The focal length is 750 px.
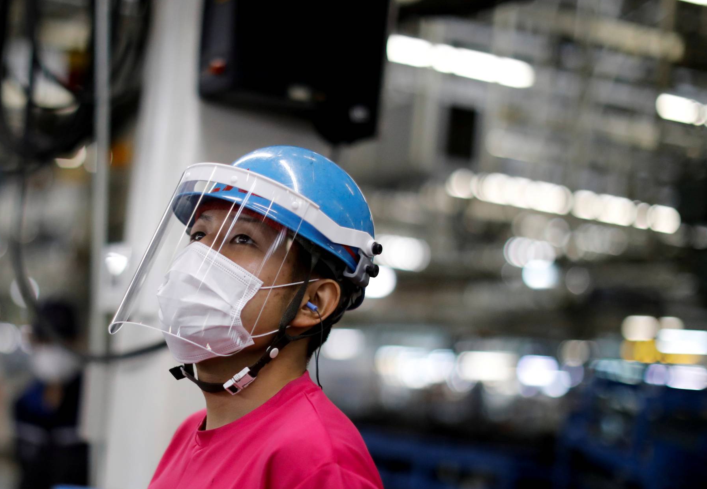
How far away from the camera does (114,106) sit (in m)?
3.72

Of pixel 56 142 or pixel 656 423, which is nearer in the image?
pixel 56 142

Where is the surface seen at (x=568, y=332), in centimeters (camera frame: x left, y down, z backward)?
(-598, 244, -2095)

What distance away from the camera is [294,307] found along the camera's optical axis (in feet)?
4.82

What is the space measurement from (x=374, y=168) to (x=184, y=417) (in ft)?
24.3

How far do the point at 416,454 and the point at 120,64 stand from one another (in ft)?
17.7

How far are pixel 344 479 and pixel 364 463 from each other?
10 centimetres

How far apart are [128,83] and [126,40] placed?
0.20 m

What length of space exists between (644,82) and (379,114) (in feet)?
28.5

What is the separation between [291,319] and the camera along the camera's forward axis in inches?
57.9

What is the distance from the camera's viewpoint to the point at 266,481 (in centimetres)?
129

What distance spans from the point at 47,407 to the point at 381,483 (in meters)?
4.32

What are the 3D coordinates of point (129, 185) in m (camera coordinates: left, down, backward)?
(1.21, -0.32, -4.07)

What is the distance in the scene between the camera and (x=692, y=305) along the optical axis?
1512 cm

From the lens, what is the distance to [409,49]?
7.93 metres

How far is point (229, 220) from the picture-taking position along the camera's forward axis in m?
1.50

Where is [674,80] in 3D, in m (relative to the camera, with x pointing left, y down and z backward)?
(-4.06, -2.07, -9.49)

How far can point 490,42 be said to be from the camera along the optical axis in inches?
363

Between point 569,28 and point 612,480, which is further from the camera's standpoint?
point 569,28

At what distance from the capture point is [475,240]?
1672 centimetres

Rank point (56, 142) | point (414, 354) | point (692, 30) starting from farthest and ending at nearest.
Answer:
point (414, 354) > point (692, 30) > point (56, 142)

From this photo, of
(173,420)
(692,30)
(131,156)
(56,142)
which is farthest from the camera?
(692,30)

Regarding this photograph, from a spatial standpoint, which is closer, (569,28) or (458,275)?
(569,28)
